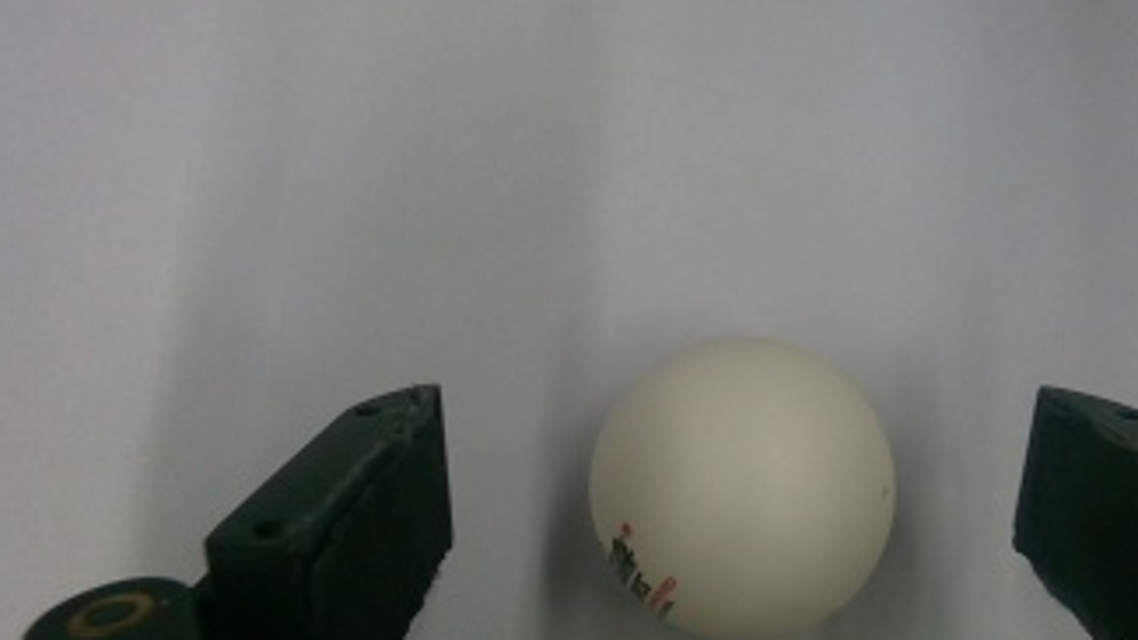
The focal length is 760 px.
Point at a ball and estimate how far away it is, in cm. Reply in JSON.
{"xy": [740, 487], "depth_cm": 9.1}
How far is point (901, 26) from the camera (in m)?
0.141
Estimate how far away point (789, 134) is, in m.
0.139
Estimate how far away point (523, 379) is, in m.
0.136
